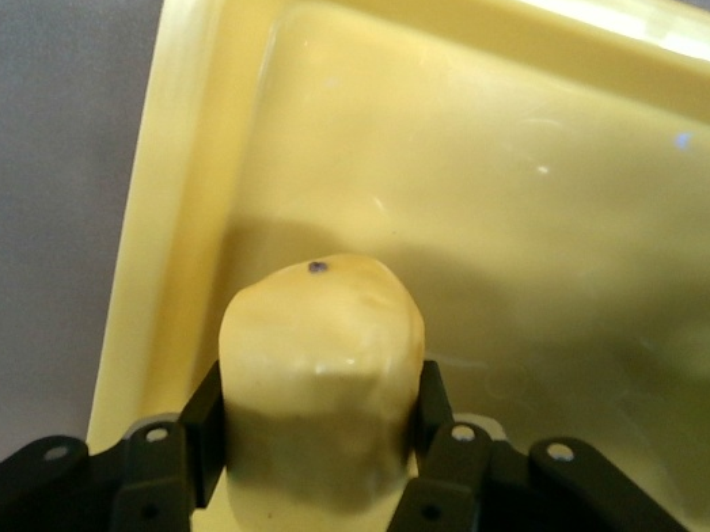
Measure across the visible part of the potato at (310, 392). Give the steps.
Physical size ~ 5.1 cm
Endpoints: (221, 392), (418, 392)
Size in pixels = 418 - 221 = 197 px
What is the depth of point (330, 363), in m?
0.124
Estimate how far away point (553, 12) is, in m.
0.141
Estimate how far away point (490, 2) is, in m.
0.141
